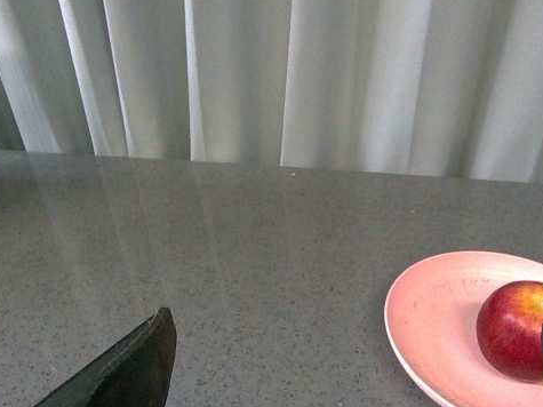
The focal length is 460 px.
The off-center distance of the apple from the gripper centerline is 0.153 metres to the right.
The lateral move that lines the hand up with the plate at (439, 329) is 0.112 metres to the right.
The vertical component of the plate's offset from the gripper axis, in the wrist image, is 0.227 metres down.
